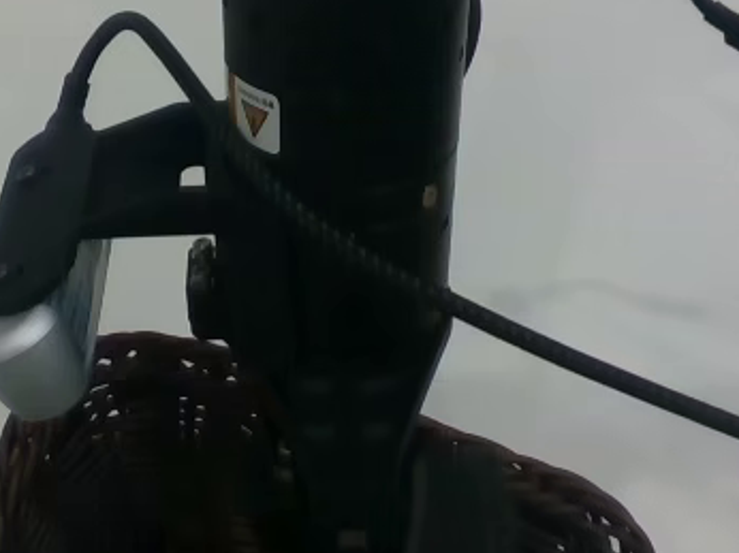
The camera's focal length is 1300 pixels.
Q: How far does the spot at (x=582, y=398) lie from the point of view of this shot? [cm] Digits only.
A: 58
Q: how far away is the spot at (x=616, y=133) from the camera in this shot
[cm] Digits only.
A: 67
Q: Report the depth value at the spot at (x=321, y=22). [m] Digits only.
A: 0.29
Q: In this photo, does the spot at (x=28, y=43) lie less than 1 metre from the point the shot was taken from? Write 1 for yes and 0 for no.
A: 1
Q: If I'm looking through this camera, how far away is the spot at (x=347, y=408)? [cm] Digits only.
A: 36
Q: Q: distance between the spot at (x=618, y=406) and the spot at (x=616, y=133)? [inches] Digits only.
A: 6
